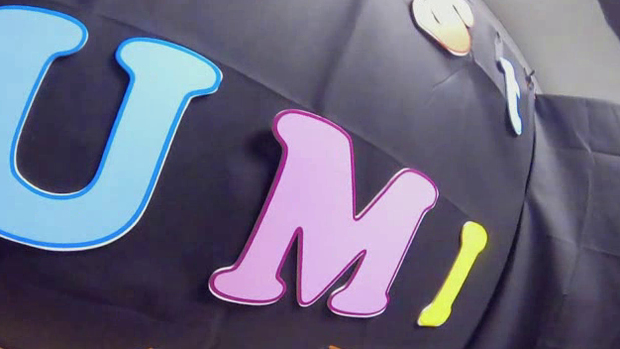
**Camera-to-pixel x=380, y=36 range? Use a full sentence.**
Seen from the camera, pixel x=380, y=36 lies at a depth of 0.478 meters.

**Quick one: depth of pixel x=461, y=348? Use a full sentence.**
The range from the camera to pixel x=461, y=348 is 0.783 meters.

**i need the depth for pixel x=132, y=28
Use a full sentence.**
Seen from the camera, pixel x=132, y=28 lies at a depth of 0.291 meters.

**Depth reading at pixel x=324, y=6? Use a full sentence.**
The range from the camera to pixel x=324, y=6 is 0.415 meters.

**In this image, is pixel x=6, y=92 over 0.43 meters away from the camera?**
No

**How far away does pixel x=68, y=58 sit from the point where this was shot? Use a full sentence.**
Pixel x=68, y=58 has a depth from the camera of 0.261 meters.

